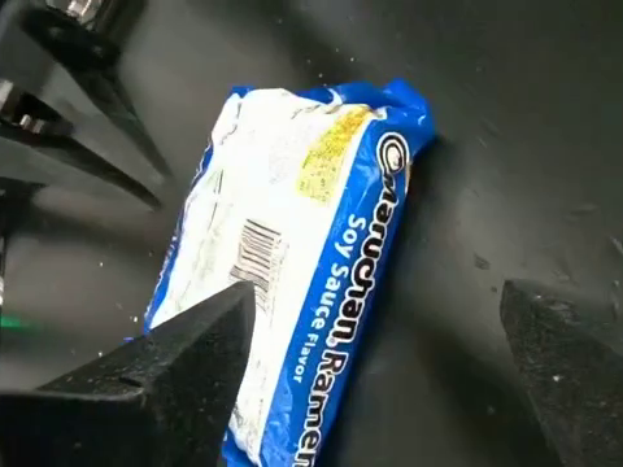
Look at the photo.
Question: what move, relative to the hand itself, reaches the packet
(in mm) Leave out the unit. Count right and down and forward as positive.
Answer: [-30, -4, 26]

